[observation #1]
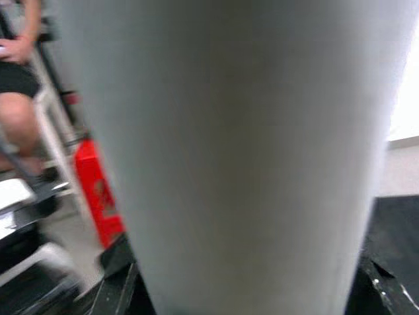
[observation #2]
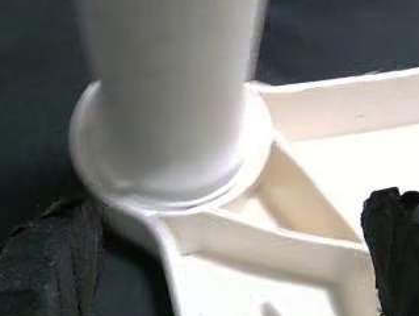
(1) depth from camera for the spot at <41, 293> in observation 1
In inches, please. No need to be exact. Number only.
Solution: 8
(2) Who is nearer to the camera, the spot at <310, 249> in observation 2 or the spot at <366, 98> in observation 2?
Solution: spot at <310, 249> in observation 2
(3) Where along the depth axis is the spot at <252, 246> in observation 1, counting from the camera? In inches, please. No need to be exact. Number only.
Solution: 2
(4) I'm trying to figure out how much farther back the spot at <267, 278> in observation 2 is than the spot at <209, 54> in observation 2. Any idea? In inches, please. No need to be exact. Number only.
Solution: 2
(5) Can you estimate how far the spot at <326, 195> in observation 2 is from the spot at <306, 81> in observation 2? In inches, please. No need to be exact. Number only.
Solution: 2
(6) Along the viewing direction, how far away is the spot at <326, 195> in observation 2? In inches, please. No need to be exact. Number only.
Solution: 6
